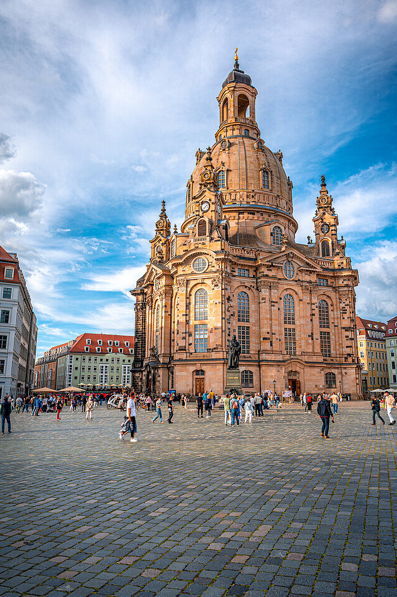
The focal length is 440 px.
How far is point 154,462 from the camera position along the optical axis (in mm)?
12703

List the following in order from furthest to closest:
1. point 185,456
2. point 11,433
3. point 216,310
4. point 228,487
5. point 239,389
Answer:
point 216,310, point 239,389, point 11,433, point 185,456, point 228,487

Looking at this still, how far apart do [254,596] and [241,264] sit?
57.3 meters

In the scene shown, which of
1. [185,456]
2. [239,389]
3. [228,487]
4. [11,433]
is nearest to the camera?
[228,487]

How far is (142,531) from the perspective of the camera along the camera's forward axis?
22.1 ft

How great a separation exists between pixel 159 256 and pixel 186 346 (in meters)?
21.9

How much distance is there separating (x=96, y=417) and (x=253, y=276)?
110 ft

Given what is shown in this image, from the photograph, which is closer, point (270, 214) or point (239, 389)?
point (239, 389)

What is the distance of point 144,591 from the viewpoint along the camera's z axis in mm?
4819

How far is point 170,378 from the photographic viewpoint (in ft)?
200

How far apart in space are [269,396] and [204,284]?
17.3 meters

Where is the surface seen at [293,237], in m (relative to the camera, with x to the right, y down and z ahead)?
(16.36, -10.53, 75.04)

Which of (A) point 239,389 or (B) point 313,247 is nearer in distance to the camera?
(A) point 239,389

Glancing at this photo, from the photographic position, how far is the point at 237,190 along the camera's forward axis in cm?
7065

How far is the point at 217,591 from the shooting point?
4815 millimetres

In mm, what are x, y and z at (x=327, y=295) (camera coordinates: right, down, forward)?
(20023, -516, 67858)

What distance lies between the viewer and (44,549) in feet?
19.9

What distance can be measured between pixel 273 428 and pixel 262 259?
40.2 m

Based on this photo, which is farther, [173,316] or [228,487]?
[173,316]

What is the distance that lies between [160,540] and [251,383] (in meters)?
53.2

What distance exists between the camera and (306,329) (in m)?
64.0

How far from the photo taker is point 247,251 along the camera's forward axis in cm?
6244

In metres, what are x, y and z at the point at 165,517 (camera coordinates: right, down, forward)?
(-0.54, 3.63, 7.38)
